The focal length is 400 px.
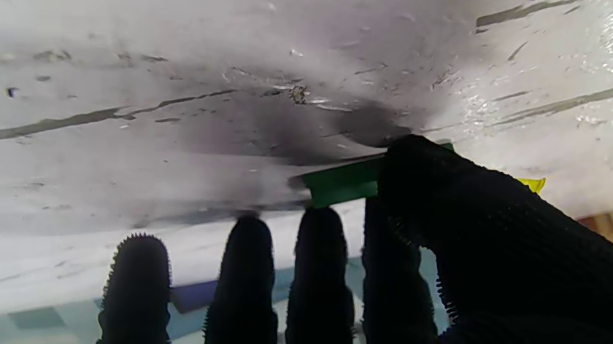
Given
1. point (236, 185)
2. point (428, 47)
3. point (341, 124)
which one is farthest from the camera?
point (236, 185)

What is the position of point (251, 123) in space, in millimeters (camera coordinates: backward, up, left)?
(-82, 10, 11)

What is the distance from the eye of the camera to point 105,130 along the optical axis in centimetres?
7.2

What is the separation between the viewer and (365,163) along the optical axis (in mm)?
101

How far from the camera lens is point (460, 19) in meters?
0.06

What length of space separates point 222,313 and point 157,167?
0.134 feet

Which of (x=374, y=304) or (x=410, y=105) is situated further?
(x=374, y=304)

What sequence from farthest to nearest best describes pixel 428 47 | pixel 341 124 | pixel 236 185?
pixel 236 185
pixel 341 124
pixel 428 47

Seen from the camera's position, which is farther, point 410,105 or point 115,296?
point 115,296

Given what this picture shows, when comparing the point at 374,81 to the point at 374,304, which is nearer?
the point at 374,81

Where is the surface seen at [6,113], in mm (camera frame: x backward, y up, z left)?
(-64, 9, 46)

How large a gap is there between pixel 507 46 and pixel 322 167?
0.169 feet

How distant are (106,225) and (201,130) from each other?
0.208 feet

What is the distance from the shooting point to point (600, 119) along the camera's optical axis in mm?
111

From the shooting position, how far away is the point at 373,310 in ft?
0.35

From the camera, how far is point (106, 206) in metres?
0.11

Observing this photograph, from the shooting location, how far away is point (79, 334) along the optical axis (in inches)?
18.46

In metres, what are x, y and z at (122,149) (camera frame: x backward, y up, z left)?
(-0.081, 0.004, 0.036)

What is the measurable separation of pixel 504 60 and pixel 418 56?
0.063 ft

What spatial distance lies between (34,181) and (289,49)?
6.6 centimetres

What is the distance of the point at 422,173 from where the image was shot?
2.78 inches

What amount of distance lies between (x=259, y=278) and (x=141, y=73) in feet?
0.22

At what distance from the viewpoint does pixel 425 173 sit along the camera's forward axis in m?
0.07
